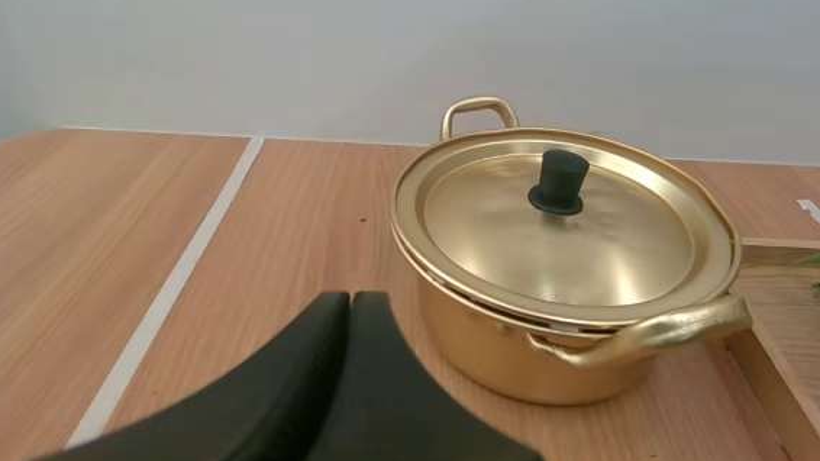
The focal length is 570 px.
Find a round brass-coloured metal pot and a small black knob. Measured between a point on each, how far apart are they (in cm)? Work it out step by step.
Round brass-coloured metal pot: at (519, 358), depth ~ 24.4 cm
Small black knob: at (559, 183), depth ~ 26.8 cm
Difference in the image plane ~ 8.0 cm
Depth difference = 26.8 - 24.4 = 2.4 cm
Distance = sqrt(difference in the image plane**2 + depth difference**2) = sqrt(8.0**2 + 2.4**2) = 8.4 cm
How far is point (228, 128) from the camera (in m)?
0.496
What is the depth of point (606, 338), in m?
0.212
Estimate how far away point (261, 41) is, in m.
0.454
